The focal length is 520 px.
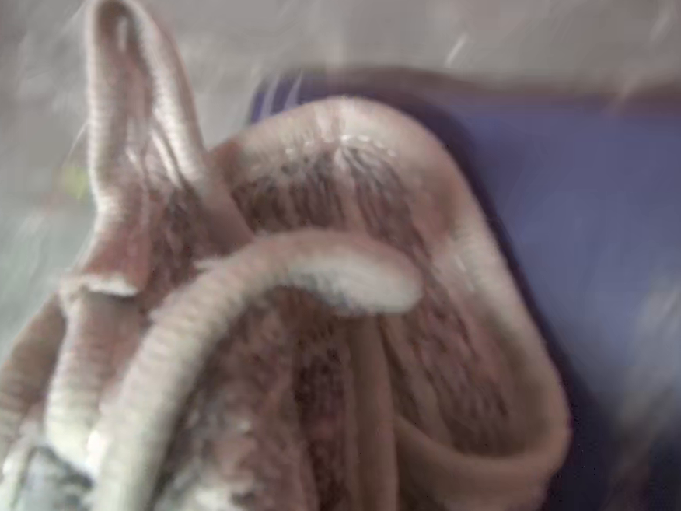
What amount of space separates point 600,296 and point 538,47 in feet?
0.15

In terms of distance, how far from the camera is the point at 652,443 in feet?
0.31

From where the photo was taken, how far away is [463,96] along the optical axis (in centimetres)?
10.8

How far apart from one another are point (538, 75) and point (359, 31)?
0.123ft

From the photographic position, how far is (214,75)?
125mm

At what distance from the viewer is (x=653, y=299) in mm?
95

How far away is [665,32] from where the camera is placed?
9.9cm

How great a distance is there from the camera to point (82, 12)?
0.14 metres

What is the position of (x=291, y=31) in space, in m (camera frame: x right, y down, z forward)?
(-0.012, -0.049, 0.120)

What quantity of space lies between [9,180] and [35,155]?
0.01 metres

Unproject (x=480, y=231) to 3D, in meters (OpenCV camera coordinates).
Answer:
(0.022, -0.004, 0.090)

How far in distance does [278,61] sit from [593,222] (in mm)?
72

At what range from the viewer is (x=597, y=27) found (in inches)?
4.01

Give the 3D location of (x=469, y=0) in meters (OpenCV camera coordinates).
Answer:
(0.025, -0.048, 0.109)

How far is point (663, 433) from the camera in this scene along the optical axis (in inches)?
3.66

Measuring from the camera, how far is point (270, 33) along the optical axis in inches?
4.79

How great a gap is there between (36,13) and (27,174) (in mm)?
47
